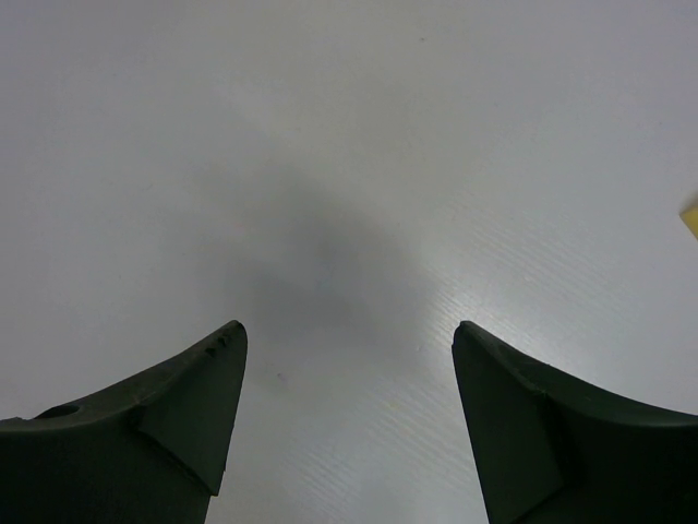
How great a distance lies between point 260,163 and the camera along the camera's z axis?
30.1cm

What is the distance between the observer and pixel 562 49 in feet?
0.944

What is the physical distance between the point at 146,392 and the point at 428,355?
8.88 inches

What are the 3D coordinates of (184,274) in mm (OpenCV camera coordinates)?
(-120, 7, 302)

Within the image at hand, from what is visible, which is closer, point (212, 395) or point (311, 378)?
point (212, 395)

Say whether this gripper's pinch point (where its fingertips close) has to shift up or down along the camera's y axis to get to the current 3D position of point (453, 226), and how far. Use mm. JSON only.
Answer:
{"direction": "up", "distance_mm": 49}

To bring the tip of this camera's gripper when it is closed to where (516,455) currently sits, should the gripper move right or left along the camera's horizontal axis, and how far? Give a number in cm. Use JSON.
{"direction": "right", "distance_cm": 3.7}

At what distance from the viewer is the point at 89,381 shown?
1.001ft

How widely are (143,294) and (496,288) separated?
0.808 ft

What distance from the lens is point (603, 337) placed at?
0.281 m

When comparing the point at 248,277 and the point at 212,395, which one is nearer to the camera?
the point at 212,395

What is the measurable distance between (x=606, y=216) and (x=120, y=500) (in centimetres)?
30.5

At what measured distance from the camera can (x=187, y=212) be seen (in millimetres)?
303

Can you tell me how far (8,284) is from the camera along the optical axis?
12.27 inches

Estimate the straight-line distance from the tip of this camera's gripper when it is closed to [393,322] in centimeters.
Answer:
14.6

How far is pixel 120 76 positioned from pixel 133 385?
0.301 m

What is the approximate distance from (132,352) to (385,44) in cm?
28.1

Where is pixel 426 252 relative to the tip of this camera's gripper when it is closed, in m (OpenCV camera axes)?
(0.051, -0.031, 0.142)

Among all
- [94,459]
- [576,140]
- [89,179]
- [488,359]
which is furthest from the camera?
[89,179]

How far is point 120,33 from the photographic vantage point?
0.311 m

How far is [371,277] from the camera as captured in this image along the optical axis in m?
0.293

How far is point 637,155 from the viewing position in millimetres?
282

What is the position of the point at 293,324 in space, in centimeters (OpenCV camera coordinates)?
(-4.2, 4.1, 29.6)

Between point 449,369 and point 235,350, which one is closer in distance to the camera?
point 235,350

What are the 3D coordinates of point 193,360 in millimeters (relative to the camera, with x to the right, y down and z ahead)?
(-40, 24, 105)

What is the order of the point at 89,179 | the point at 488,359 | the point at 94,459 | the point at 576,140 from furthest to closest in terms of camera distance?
the point at 89,179, the point at 576,140, the point at 488,359, the point at 94,459

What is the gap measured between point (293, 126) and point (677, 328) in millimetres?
290
